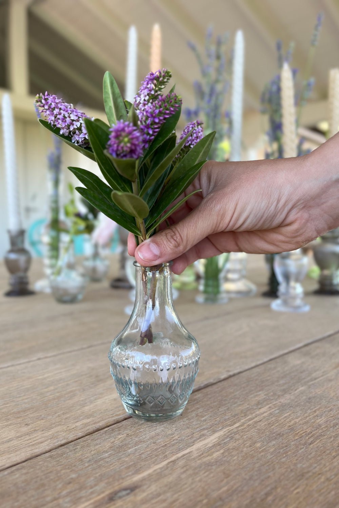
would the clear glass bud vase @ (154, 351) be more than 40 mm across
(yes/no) yes
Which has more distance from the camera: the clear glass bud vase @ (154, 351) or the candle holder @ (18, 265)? That would be the candle holder.
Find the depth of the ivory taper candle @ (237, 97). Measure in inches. Approximately 38.8 in.
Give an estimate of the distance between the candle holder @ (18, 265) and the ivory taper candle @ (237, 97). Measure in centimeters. Somewhere around 43.0 cm.
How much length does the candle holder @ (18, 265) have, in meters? Probably 0.102 m.
